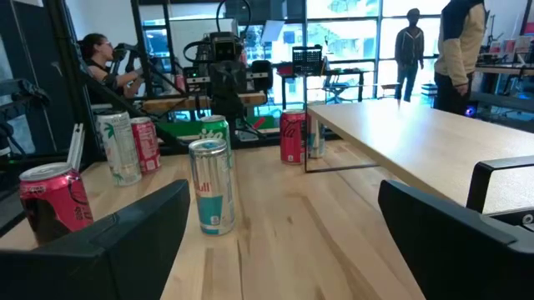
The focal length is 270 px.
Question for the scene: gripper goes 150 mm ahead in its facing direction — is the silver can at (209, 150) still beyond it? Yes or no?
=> Yes
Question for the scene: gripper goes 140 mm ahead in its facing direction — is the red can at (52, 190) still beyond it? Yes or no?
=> Yes
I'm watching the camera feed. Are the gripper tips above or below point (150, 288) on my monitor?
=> Above
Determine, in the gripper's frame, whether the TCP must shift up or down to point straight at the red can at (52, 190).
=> Down
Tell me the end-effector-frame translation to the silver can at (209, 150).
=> Left by 87 mm, down by 73 mm and forward by 240 mm
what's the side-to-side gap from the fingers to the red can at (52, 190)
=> Left by 268 mm
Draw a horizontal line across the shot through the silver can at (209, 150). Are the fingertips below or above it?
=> Below
